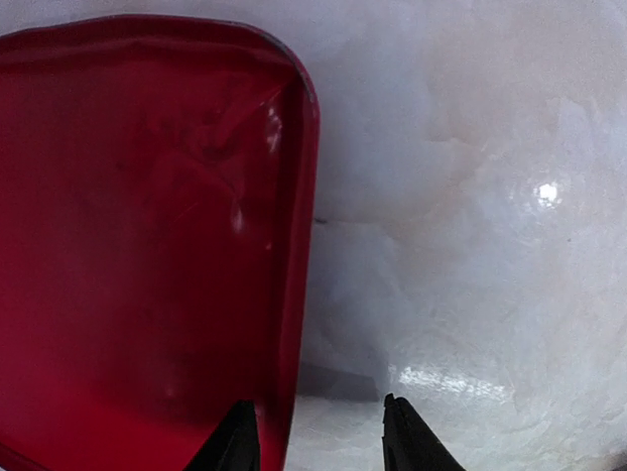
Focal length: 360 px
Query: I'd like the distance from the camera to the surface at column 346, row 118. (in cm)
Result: About 8.4 centimeters from the camera.
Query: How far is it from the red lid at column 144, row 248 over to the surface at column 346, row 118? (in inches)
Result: Straight line: 2.5 inches.
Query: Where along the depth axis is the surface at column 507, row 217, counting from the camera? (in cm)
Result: Maybe 8.8 centimeters.
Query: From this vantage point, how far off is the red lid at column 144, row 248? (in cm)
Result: 8.9 centimeters.
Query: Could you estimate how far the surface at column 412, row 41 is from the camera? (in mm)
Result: The surface at column 412, row 41 sits about 79 millimeters away.
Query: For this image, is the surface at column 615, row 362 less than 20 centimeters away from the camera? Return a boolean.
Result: true
